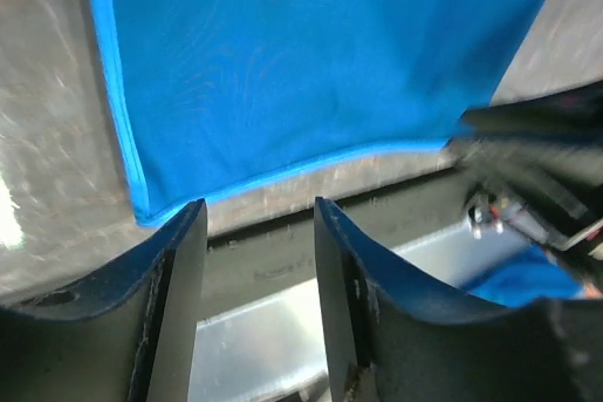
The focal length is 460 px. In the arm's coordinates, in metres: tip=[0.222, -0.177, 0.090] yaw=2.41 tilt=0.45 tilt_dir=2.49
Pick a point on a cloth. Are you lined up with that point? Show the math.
Cloth: at (297, 19)
Spot straight below the gripper: (176, 61)
Gap right in the picture ~ 0.059 m
Gap up in the picture ~ 0.005 m
Picture right, in the arm's axes = (cos(yaw), sin(yaw)) = (cos(2.41), sin(2.41)) = (-0.744, 0.668)
Picture up, in the arm's axes = (-sin(yaw), cos(yaw)) = (-0.668, -0.744)
Move = gap right * picture right + gap up * picture up = 0.059 * (-0.744, 0.668) + 0.005 * (-0.668, -0.744) = (-0.047, 0.036) m
New position = tip + move = (0.222, -0.177) + (-0.047, 0.036) = (0.175, -0.141) m
Length of the move = sqrt((-0.047)**2 + 0.036**2) = 0.059 m
Lined up (within 0.02 m)? 0.059 >= 0.02, so no
